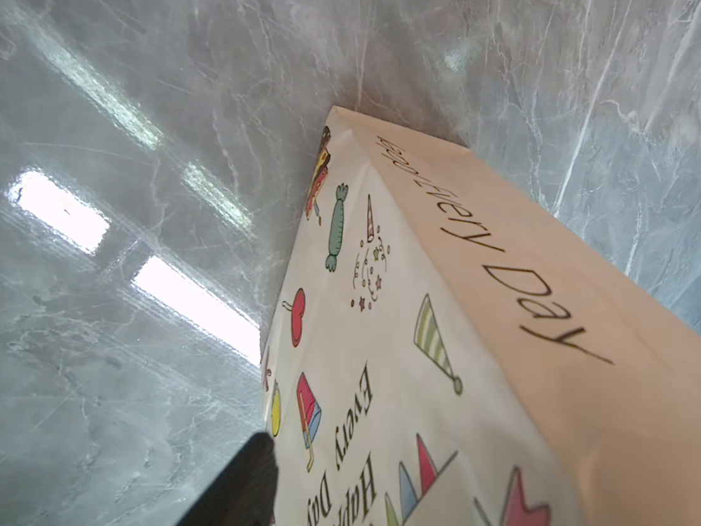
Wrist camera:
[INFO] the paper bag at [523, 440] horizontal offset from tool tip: 23 mm right
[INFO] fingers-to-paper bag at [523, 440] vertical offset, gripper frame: 13 mm up
